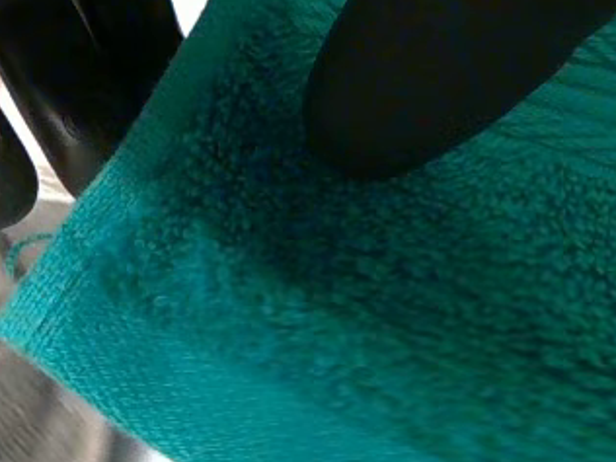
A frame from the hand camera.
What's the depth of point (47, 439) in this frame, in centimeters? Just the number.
24.3
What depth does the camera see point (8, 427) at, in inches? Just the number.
9.3
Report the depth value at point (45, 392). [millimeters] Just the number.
250
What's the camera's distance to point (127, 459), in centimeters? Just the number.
27.0
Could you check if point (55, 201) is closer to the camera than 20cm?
no
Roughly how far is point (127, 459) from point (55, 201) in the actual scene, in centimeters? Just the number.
11.0
